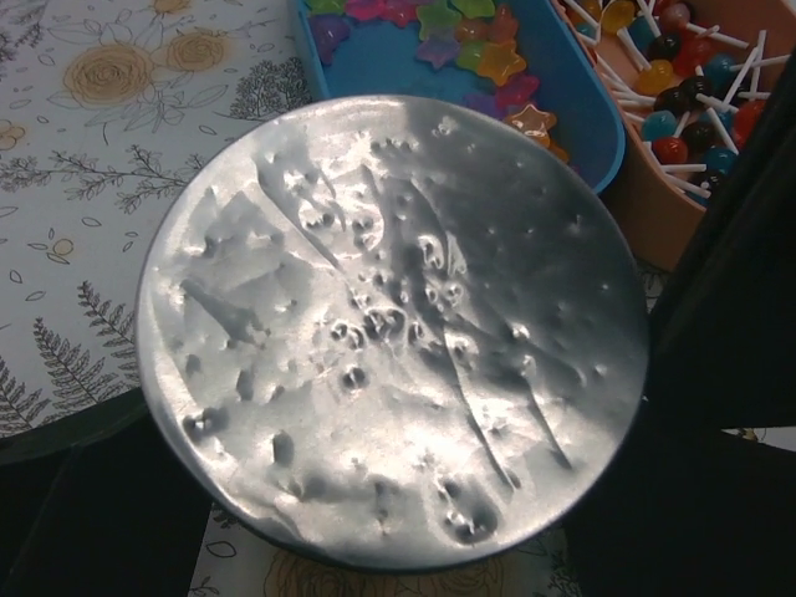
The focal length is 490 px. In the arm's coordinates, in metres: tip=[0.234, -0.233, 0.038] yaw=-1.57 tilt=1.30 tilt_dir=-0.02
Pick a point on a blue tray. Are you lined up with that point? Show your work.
Blue tray: at (374, 61)
Spot straight below the gripper: (383, 362)
Gap right in the image: about -0.005 m
Gap up in the image: about 0.154 m
Image right, in the arm's axes = (cos(yaw), sin(yaw)) = (cos(-1.57), sin(-1.57)) = (0.001, -1.000)
Image up, in the arm's axes = (-sin(yaw), cos(yaw)) = (1.000, 0.001)
Move = gap right * image right + gap up * image up = -0.005 * (0.001, -1.000) + 0.154 * (1.000, 0.001) = (0.154, 0.005) m
Goal = tip + move = (0.234, -0.233) + (0.154, 0.005) = (0.388, -0.228) m
Length of the move = sqrt(0.154^2 + 0.005^2) = 0.154 m
Lined up (within 0.02 m)? 0.154 >= 0.02, so no
